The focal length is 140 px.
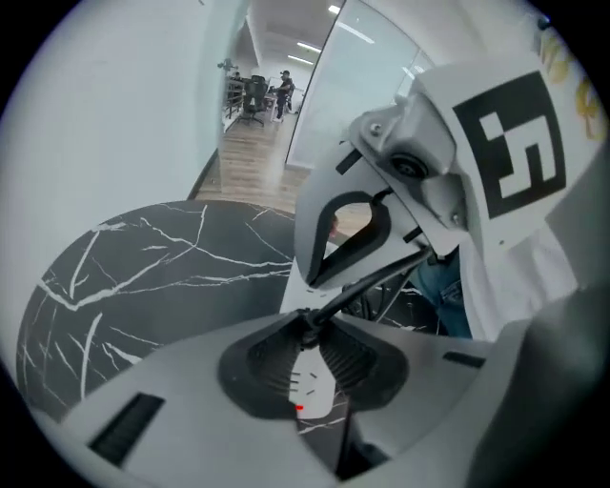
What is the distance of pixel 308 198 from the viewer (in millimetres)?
106

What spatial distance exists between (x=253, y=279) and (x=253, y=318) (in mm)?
41

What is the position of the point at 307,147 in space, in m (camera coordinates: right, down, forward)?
(0.025, -1.329, 1.754)

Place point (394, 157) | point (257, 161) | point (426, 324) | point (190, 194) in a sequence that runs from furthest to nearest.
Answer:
point (257, 161) > point (190, 194) > point (426, 324) > point (394, 157)

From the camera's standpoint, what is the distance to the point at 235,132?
2.12m

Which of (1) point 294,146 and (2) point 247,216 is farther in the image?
(1) point 294,146

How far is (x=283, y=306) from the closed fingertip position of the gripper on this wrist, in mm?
42

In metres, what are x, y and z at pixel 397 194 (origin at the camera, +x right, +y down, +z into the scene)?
(0.066, -0.035, 0.089)

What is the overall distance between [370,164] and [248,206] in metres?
0.18

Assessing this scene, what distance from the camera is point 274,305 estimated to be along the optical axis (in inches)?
5.49

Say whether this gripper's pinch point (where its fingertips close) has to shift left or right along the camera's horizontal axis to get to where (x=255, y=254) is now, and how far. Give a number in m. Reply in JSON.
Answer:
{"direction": "left", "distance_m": 0.068}

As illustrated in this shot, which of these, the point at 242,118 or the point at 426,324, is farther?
the point at 242,118

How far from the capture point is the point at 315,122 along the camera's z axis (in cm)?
151.3

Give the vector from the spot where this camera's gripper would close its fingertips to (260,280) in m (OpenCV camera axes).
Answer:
(-0.057, -0.013, 0.040)

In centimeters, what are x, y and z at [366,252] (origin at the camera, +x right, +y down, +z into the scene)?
(4.9, 0.7, 11.1)

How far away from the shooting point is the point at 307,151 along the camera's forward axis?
1.79 metres

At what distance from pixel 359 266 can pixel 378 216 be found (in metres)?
0.04

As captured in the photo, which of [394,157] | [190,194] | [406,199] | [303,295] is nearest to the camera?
[394,157]

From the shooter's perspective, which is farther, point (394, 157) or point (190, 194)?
point (190, 194)

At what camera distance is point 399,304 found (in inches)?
7.64

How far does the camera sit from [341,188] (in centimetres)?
9.8

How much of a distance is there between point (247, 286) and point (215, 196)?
1299 mm

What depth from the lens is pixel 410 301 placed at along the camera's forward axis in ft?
0.67

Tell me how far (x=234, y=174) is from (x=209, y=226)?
1560mm

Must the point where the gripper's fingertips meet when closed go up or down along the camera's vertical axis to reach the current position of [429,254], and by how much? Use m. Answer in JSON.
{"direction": "up", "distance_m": 0.045}

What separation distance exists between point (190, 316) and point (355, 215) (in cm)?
166.0

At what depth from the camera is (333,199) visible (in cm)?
10.2
